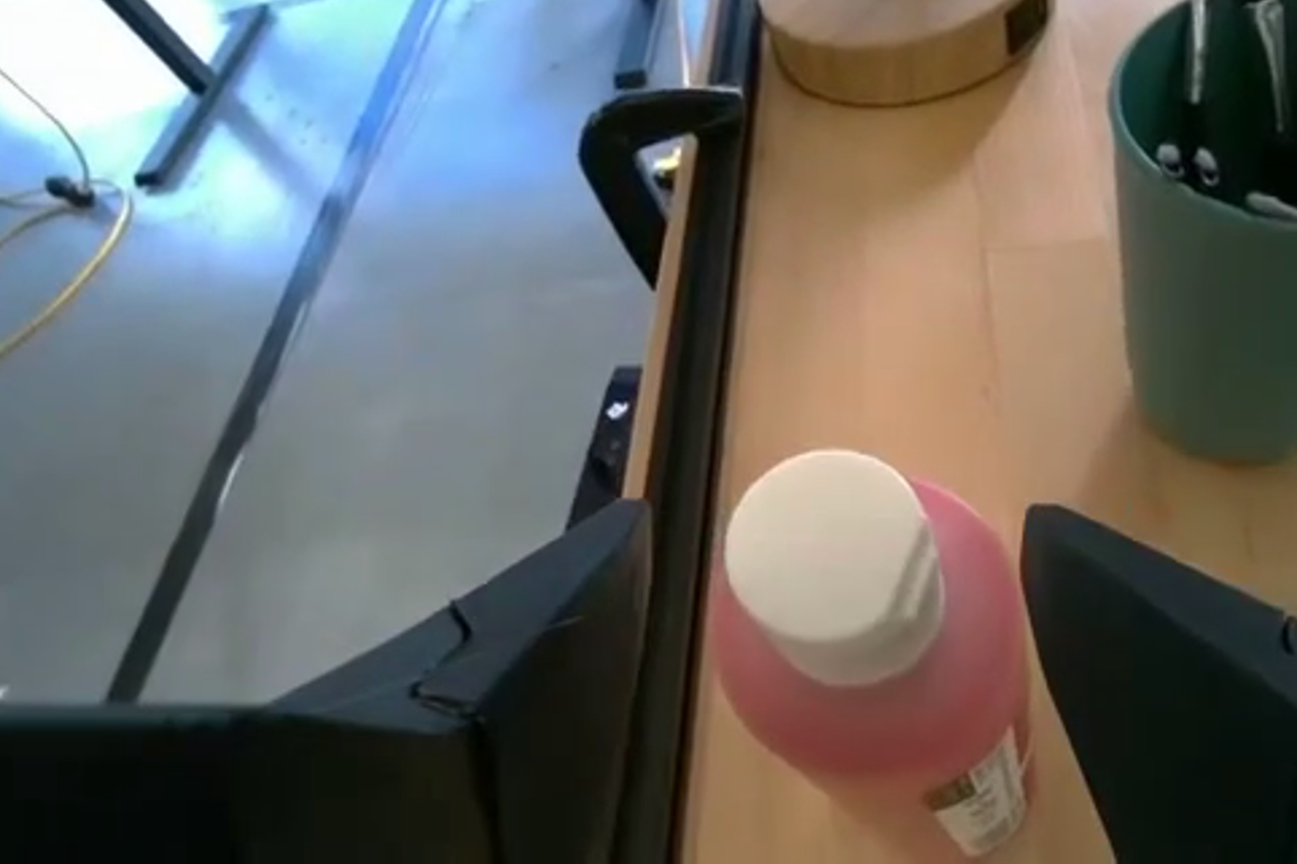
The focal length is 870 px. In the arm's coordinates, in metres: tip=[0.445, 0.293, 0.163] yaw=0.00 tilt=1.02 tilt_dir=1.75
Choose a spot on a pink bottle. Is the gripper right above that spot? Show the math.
Pink bottle: pixel (859, 623)
Going straight down, the gripper lands at: (839, 551)
Error right in the picture ≈ 0.002 m
Error up in the picture ≈ -0.009 m
Picture right, in the arm's axes = (cos(yaw), sin(yaw)) = (cos(0.00), sin(0.00)) = (1.000, 0.000)
Picture up, in the arm's axes = (-sin(yaw), cos(yaw)) = (0.000, 1.000)
Move = error right * picture right + error up * picture up = 0.002 * (1.000, 0.000) + (-0.009) * (0.000, 1.000) = (0.002, -0.009) m
Goal = tip + move = (0.445, 0.293) + (0.002, -0.009) = (0.447, 0.284) m
Length of the move = sqrt(0.002^2 + (-0.009)^2) = 0.009 m
Lined up (within 0.02 m)? 0.009 < 0.02, so yes
